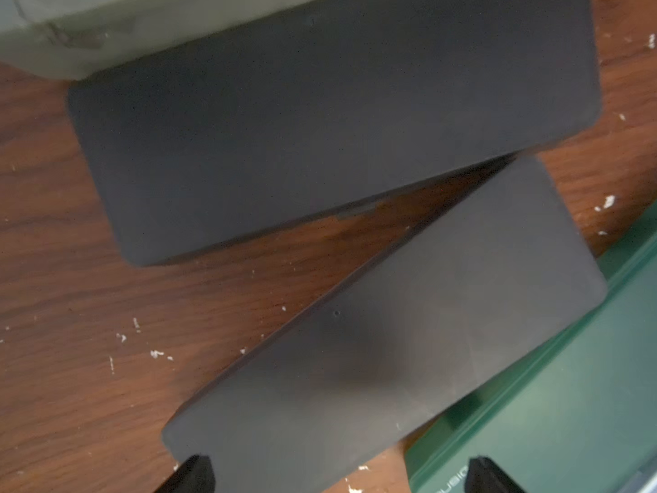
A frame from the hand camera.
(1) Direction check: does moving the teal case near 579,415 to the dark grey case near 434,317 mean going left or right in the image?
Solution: Left.
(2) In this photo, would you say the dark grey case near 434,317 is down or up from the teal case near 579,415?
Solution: Up.
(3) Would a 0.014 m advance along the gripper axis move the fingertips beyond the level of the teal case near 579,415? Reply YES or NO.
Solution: NO.
